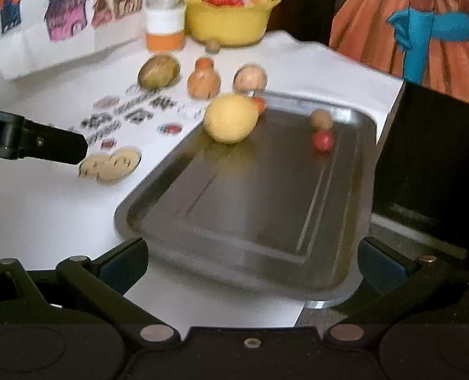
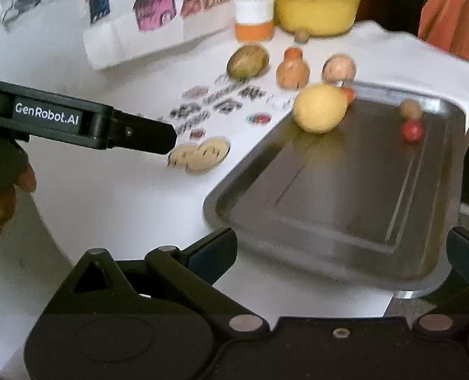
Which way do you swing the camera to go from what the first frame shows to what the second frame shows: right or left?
Left
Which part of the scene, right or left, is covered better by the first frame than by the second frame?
Right
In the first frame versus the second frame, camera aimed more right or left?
Right
